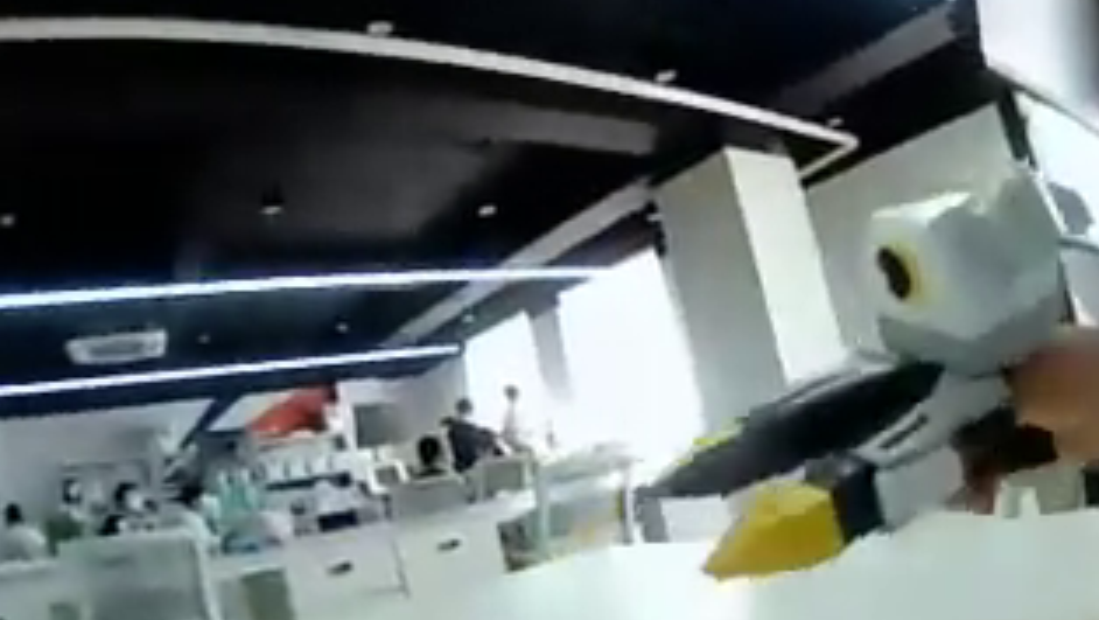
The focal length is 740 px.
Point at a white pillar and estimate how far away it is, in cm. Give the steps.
Location: (747, 278)
Opposite edges: (677, 299), (819, 262)
Size in the image = √((819 − 677)² + (299 − 262)²) = 147 px
Physical size ≈ 103.8 cm
Distance = focal length × physical size / size in the image = 740 × 103.8 / 147 = 522.5 cm
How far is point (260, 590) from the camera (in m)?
2.315
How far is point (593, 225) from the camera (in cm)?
572.6
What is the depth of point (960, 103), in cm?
448.7
